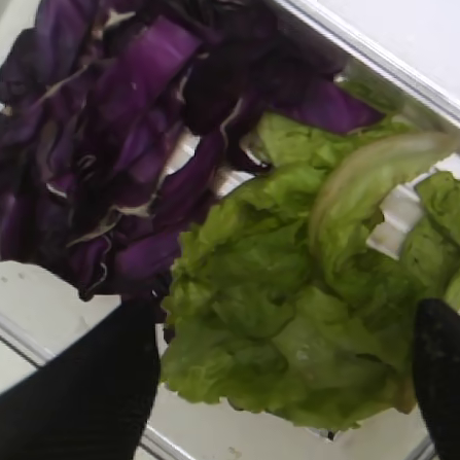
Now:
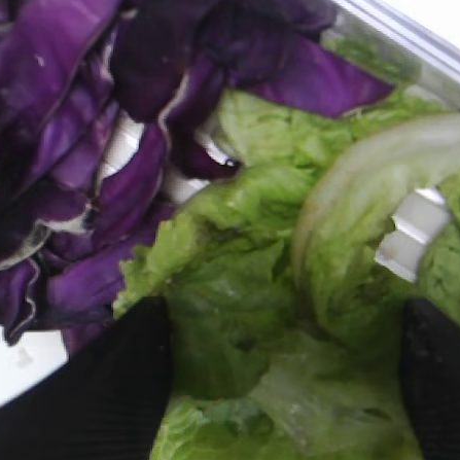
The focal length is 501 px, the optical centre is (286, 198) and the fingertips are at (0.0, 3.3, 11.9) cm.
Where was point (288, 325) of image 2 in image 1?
[305, 282]
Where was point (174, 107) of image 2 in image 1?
[230, 120]
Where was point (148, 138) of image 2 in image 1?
[203, 146]
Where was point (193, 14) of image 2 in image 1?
[251, 57]
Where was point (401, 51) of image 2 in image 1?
[392, 89]
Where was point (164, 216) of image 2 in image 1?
[212, 203]
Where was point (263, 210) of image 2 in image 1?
[288, 198]
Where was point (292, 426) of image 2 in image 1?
[302, 363]
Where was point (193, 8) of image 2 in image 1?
[251, 53]
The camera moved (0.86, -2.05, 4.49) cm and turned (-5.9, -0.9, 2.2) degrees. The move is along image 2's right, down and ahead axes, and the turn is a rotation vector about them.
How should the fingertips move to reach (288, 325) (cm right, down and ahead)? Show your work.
In image 1: (305, 282)
Lens distortion: small
Without the rotation = (305, 282) rotated by (5.9, 0.9, -2.2) degrees = (315, 229)
Disparity in y = 229 - 325 = -96 px
Pixels from centre = 229 - 198 = 31 px
Depth = (focal length * move down - pixels from centre * move ahead) / disparity = (501 * (-2.05) - 31 * 4.49) / (-96) = (-1027.05 - 139.19) / (-96) = -1166.24 / (-96) = 12.1 cm
Right of the camera = (x - centre x) * depth / focal length = (288 - 286) * 12.1 / 501 = 0.0 cm
Down from the camera = (y - centre y) * depth / focal length = (325 - 198) * 12.1 / 501 = 3.1 cm
Offset = (right, down, depth) - fingertips = (0.0, 3.1, 12.1) - (0.0, 3.3, 11.9) = (0.0, -0.2, 0.2) cm
Would the fingertips close on that exact spot? yes
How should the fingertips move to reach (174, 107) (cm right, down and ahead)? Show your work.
In image 1: (230, 120)
Lens distortion: small
Without the rotation = (230, 120) rotated by (5.9, 0.9, -2.2) degrees = (233, 68)
Disparity in x = 233 - 174 = 59 px
Pixels from centre = 233 - 286 = -53 px
Depth = (focal length * move right - pixels from centre * move ahead) / disparity = (501 * 0.86 - (-53) * 4.49) / 59 = (430.86 - (-237.97)) / 59 = 668.83 / 59 = 11.3 cm
Right of the camera = (x - centre x) * depth / focal length = (174 - 286) * 11.3 / 501 = -2.5 cm
Down from the camera = (y - centre y) * depth / focal length = (107 - 198) * 11.3 / 501 = -2.1 cm
Offset = (right, down, depth) - fingertips = (-2.5, -2.1, 11.3) - (0.0, 3.3, 11.9) = (-2.5, -5.4, -0.6) cm
Would the fingertips close on that exact spot? no
